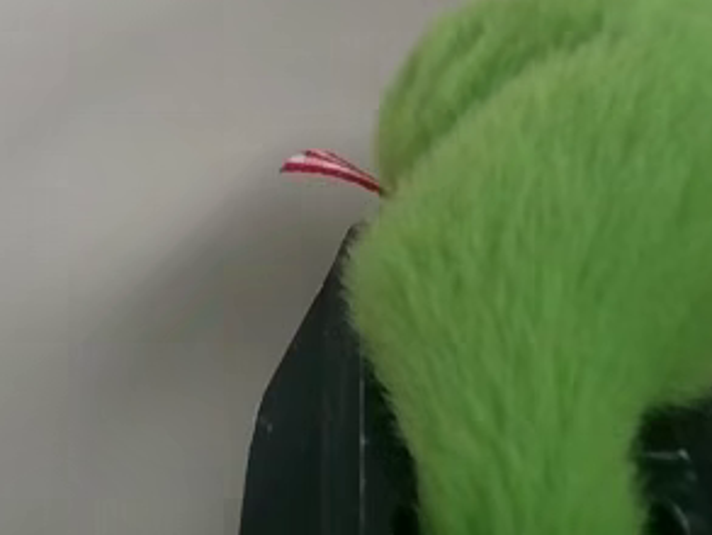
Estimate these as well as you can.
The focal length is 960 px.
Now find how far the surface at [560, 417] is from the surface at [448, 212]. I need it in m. My estimate is 0.015 m.
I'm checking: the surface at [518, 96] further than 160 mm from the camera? Nope
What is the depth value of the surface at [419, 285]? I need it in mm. Looks like 65 mm.
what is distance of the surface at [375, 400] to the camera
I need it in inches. About 2.7 in from the camera.
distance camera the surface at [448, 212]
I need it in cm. Its depth is about 6.6 cm.
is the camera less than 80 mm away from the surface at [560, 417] Yep
